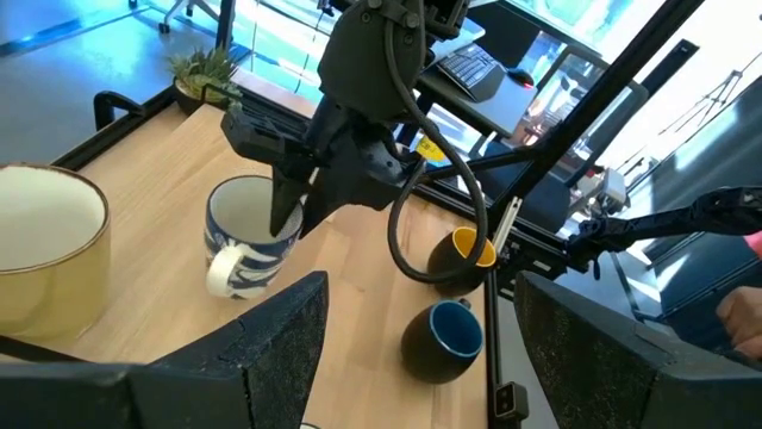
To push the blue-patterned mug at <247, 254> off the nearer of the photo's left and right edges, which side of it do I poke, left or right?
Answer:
right
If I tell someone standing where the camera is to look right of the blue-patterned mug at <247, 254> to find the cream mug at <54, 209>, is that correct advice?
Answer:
no
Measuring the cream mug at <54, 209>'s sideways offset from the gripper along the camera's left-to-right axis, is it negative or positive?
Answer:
negative
